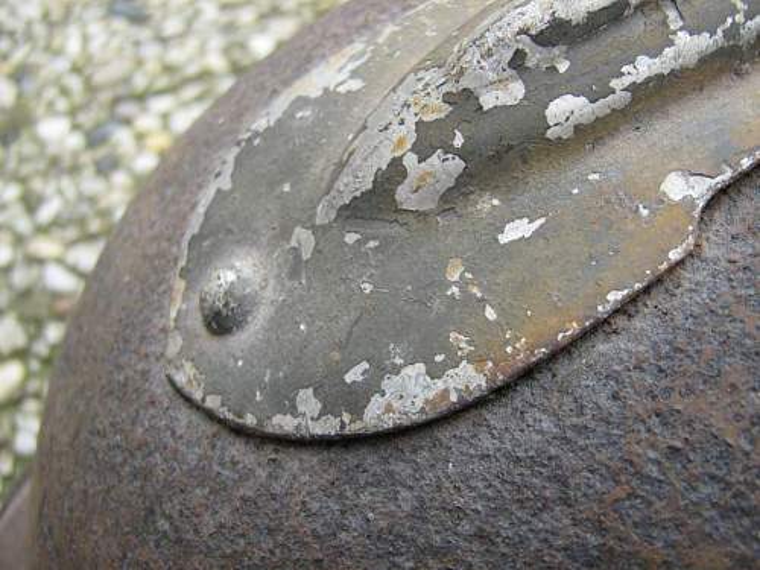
[request] What's the range from the camera to the paint chip @ (520,230)? Measure in centimeters.
[reply] 22.2 centimeters.
[request] How much distance separates the camera from the white paint flake @ (420,392)? Measure in centimeters.
[reply] 21.8 centimeters.
[request] How far is pixel (444,205) located from the white paint flake @ (420,392)? Measure in centimeters.
[reply] 3.0 centimeters.
[request] Is the camera more than 40 centimeters away from pixel (444,205)? Answer yes or no.
[reply] No.
[request] Using depth, how far is the paint chip @ (520,230) from pixel (453,243)? Measure in centimeters.
[reply] 1.0 centimeters.
[request] From this vantage point, how far off is pixel (453,243)? Measure in centimeters.
[reply] 22.5 centimeters.
[request] Pixel (357,402) is how far from the camera? Measure in centimeters.
[reply] 22.2 centimeters.
